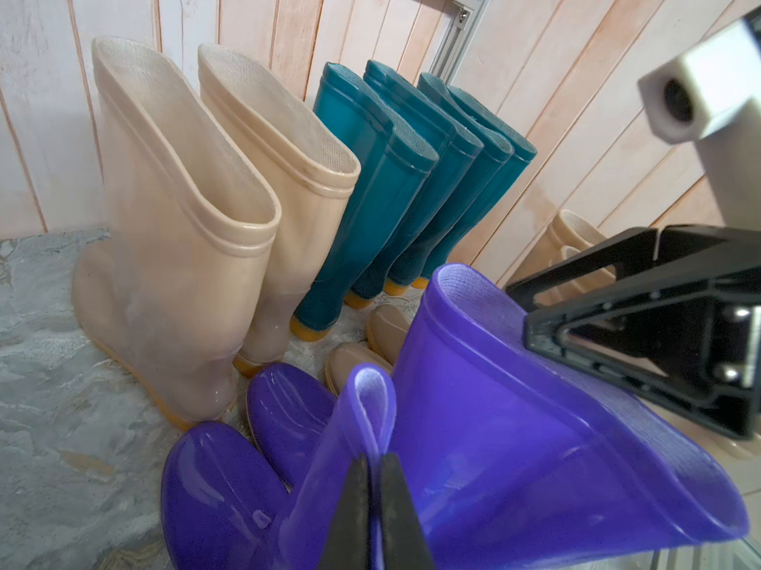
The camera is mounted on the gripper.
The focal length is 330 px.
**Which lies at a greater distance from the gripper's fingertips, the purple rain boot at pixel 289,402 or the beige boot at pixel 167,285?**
the purple rain boot

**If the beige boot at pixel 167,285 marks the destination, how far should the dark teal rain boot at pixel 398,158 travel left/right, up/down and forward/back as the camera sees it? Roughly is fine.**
left by 15cm / down by 10cm / back by 7cm

